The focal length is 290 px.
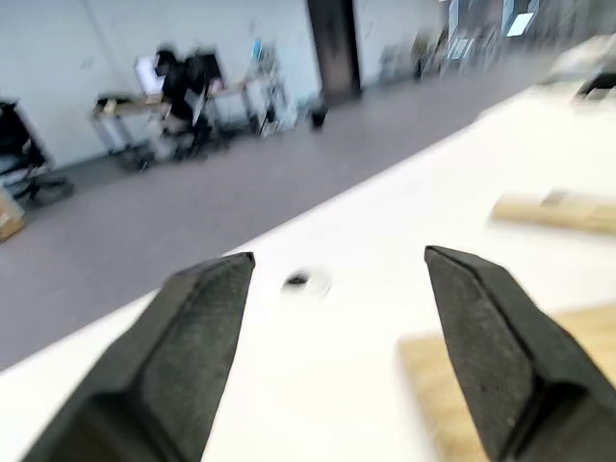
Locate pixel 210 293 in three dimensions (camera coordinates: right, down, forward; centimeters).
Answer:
(-2.8, 1.2, 7.1)

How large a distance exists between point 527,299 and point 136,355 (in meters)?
0.078

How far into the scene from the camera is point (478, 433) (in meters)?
0.069

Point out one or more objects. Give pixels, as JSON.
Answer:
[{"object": "board", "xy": [583, 343]}]

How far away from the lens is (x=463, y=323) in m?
0.074

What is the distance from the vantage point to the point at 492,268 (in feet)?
0.230

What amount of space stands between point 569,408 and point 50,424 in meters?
0.082

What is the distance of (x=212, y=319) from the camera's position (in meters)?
0.072

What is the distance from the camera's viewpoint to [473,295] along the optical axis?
6.8cm

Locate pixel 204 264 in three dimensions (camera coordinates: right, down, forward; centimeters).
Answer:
(-3.2, 0.5, 7.8)

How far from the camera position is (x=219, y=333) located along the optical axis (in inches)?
3.00

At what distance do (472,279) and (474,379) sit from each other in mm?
24

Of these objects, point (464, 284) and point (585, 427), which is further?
point (464, 284)

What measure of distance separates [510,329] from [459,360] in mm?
25

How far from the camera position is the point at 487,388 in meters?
0.065

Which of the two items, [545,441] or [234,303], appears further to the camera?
[234,303]

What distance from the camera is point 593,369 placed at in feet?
0.164
